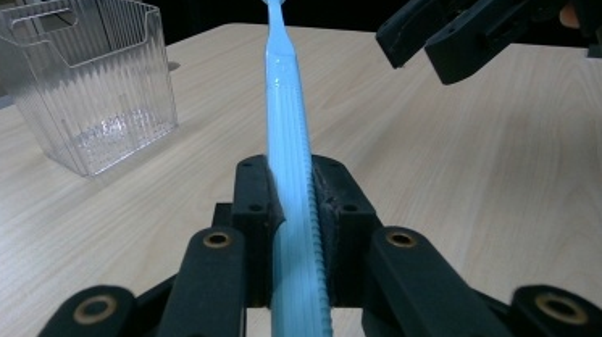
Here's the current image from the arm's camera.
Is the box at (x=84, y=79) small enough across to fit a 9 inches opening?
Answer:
Yes
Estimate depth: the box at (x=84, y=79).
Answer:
23.8 centimetres
